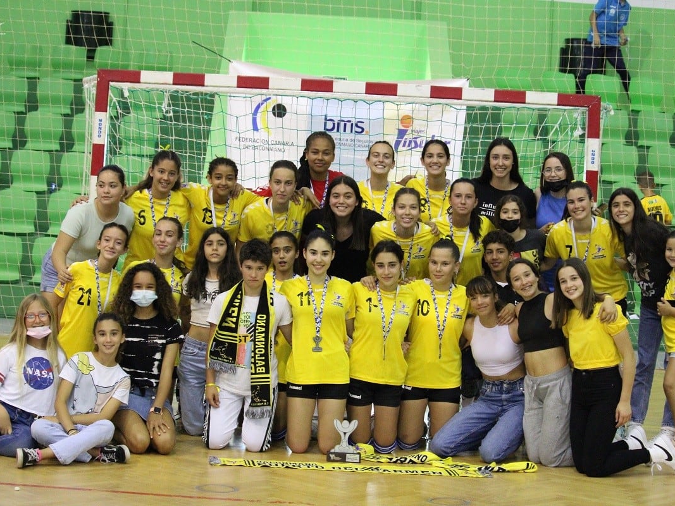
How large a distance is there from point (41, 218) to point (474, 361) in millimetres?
6607

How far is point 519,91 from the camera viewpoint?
248 inches

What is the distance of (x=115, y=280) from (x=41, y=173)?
583 cm

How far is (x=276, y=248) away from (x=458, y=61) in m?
6.62

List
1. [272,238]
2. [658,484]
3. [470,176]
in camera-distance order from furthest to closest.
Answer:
[470,176] → [272,238] → [658,484]

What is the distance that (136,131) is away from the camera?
8786mm

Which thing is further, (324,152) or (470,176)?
(470,176)

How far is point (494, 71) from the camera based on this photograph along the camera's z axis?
1083 cm

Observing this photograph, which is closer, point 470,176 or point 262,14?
point 470,176

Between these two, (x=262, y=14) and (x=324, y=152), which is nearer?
(x=324, y=152)

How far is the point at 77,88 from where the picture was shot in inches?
431

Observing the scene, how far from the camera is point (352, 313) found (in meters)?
5.14

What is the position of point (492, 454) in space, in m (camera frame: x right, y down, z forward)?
(0.91, 1.19, 4.86)

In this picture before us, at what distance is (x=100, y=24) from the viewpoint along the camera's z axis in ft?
35.8

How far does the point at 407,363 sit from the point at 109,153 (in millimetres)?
4005

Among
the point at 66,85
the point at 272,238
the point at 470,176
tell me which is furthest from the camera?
the point at 66,85

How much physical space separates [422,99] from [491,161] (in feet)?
3.61

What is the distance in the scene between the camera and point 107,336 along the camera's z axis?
4775 millimetres

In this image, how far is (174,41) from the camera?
429 inches

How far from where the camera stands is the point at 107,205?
5371mm

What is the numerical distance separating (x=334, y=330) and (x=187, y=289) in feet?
3.33

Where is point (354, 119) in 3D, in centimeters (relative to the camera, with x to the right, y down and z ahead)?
(18, -141, 876)

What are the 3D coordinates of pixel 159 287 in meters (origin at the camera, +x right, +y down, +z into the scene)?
(-1.09, 0.21, 5.06)
